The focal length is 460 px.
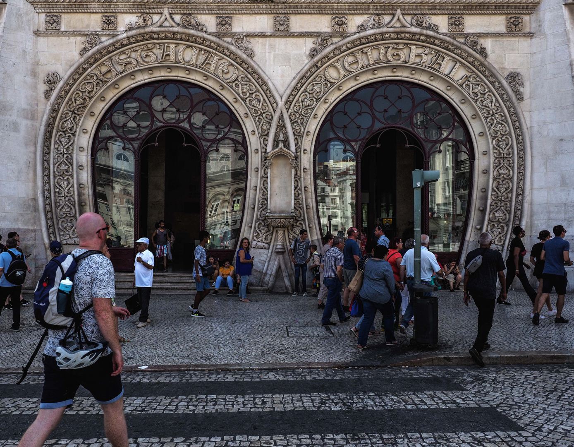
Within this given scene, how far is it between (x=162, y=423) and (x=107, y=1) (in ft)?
43.1

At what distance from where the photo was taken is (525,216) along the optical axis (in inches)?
530

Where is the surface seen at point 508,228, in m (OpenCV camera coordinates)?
(6.44, 0.15, 13.46)

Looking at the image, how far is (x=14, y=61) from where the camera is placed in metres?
13.3

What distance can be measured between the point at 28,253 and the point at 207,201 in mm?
5299

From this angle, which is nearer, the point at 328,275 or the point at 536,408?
the point at 536,408

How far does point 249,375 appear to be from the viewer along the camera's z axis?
595 cm

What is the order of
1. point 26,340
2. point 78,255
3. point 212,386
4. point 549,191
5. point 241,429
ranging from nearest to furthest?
point 78,255
point 241,429
point 212,386
point 26,340
point 549,191

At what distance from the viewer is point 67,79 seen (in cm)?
1360

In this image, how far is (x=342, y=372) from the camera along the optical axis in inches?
240

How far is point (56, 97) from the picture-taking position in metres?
13.6

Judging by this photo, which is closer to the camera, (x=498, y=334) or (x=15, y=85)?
(x=498, y=334)

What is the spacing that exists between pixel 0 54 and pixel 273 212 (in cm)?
895

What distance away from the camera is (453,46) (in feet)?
45.1

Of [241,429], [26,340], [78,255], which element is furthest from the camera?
[26,340]

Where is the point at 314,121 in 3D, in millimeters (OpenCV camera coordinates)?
(821, -3104, 14008)

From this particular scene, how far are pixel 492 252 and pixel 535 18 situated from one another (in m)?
10.5

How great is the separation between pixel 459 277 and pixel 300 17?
346 inches

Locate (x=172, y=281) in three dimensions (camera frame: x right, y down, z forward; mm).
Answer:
(-3362, 1690, 13531)

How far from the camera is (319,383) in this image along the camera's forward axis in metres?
5.60

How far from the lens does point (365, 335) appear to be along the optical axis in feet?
23.4

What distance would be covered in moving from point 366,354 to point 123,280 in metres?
8.93

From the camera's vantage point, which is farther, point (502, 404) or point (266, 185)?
point (266, 185)
